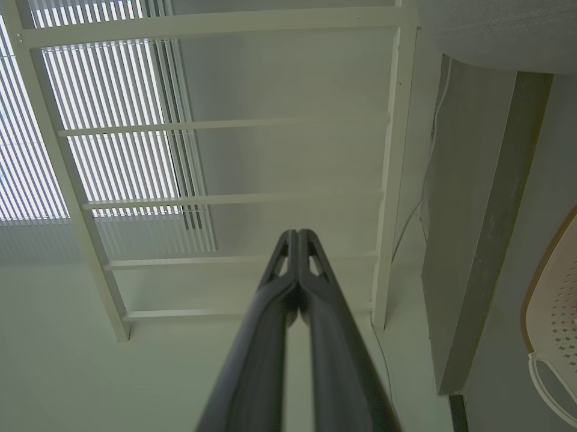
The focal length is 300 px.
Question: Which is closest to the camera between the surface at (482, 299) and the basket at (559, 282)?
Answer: The basket at (559, 282)

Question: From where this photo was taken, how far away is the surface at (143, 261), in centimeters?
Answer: Approximately 95.0 centimeters

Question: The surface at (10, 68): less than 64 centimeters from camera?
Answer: No

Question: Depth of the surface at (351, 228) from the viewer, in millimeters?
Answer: Approximately 1085 millimeters

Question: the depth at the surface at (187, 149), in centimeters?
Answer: Approximately 95.4 centimeters

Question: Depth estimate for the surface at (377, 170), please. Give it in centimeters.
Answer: Approximately 101.3 centimeters

